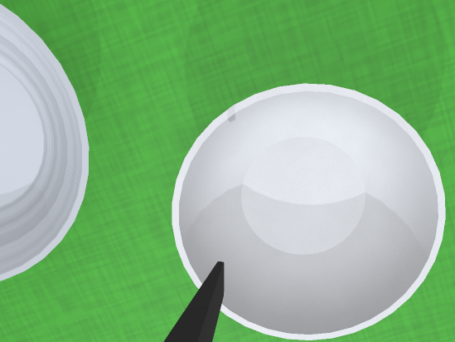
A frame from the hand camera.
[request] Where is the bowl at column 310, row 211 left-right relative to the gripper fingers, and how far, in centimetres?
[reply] left 0.8 cm
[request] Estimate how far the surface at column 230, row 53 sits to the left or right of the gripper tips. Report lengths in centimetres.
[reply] left 4.7 cm
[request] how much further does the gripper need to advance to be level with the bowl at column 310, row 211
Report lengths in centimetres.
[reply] approximately 5.2 cm
